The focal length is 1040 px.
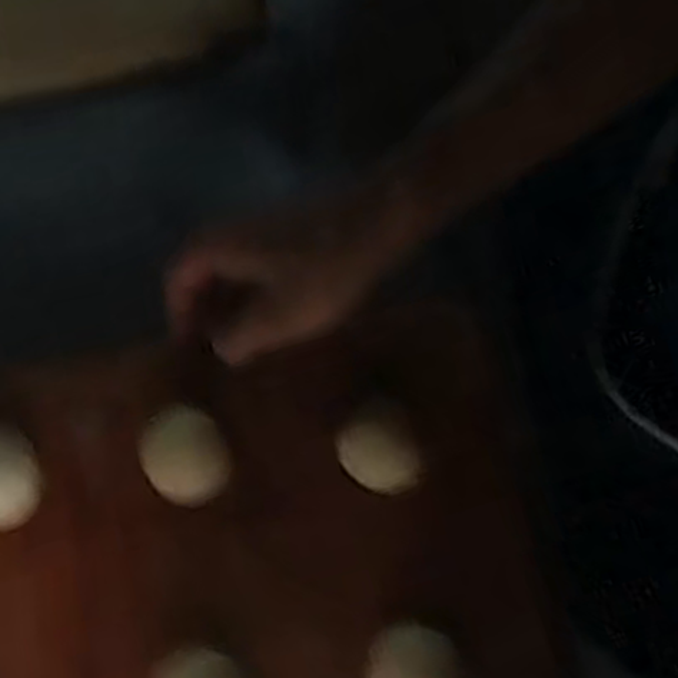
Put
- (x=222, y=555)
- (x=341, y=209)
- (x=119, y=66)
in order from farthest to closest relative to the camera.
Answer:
(x=119, y=66), (x=222, y=555), (x=341, y=209)

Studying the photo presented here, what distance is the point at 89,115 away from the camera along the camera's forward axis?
24.51 inches

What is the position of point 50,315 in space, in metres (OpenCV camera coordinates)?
(-0.175, -0.014, 0.622)

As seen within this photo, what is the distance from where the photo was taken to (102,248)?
0.626 meters

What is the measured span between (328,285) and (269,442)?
0.111 m

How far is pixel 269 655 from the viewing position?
0.516 m

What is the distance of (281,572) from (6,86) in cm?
33.1

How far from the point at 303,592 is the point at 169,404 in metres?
0.118

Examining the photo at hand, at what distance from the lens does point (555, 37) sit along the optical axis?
0.478 meters

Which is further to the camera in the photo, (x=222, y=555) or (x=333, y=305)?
(x=222, y=555)

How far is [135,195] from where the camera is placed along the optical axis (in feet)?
2.059

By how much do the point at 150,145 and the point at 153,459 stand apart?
20.8cm

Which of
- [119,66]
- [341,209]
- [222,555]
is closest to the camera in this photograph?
[341,209]

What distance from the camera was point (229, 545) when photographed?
21.17 inches

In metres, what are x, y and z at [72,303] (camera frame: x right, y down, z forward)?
(-0.163, -0.021, 0.625)

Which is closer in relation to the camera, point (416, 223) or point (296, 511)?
point (416, 223)

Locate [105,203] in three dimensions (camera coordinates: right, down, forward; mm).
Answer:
(-143, -83, 625)

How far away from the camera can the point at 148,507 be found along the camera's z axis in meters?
0.537

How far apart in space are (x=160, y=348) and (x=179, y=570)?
113mm

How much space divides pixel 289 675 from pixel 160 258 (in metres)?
0.257

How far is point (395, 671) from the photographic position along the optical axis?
497mm

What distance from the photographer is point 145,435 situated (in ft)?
1.761

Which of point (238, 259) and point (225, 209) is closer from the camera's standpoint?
point (238, 259)
